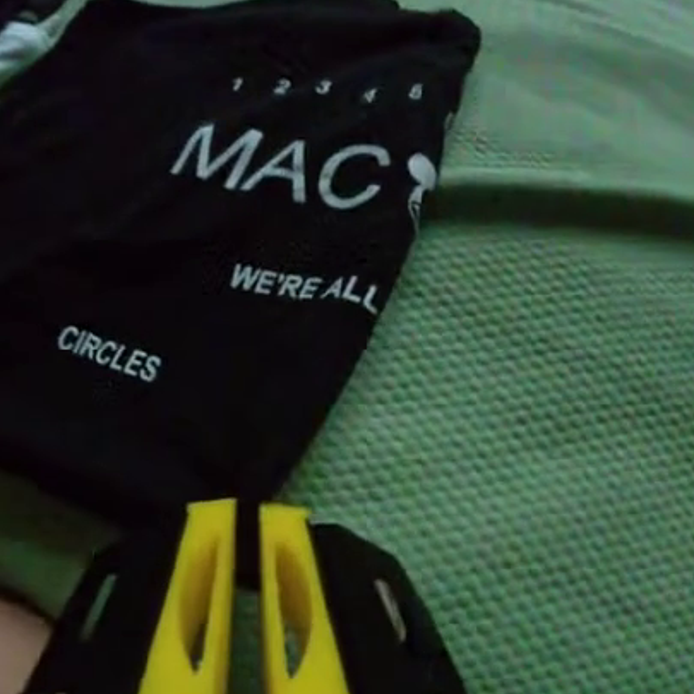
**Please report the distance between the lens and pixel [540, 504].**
Its depth is about 0.163m.

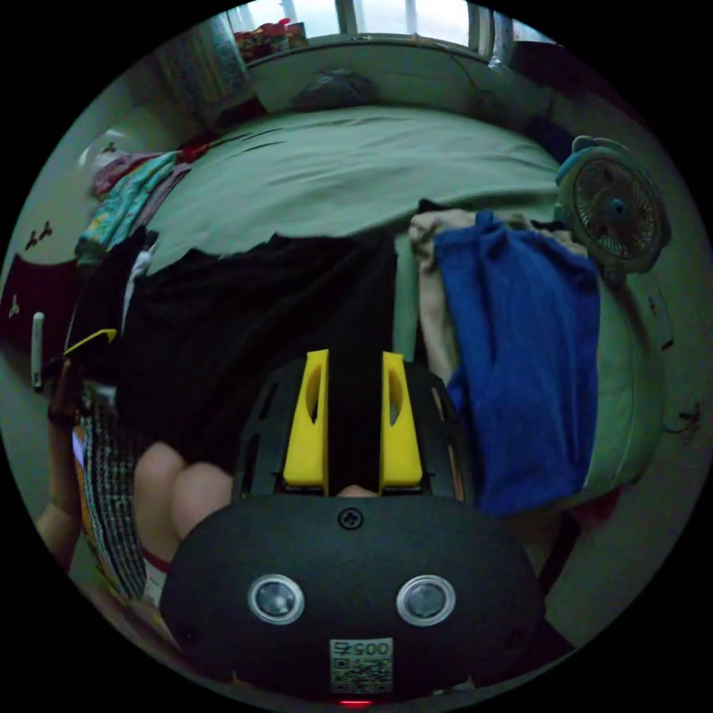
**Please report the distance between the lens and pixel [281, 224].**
Its depth is about 0.299m.

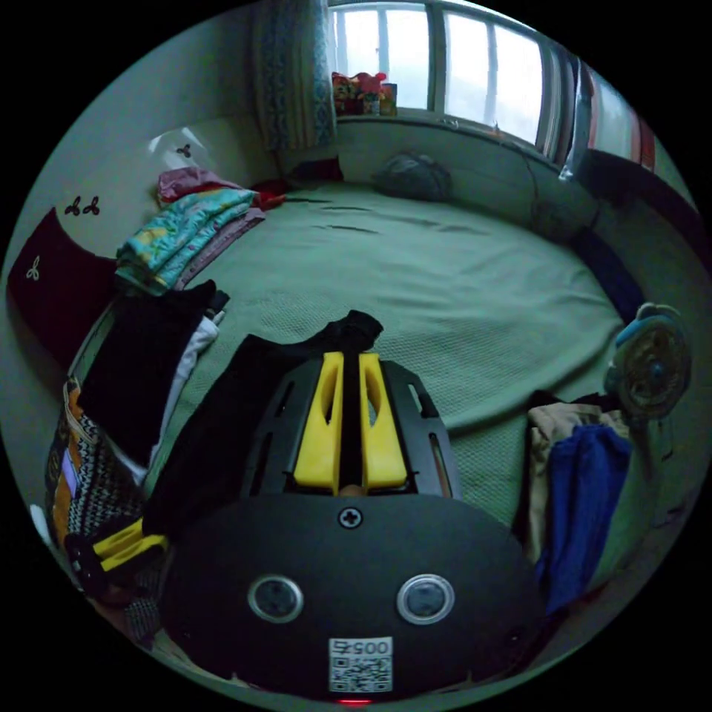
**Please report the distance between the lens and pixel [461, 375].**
Its depth is about 0.330m.

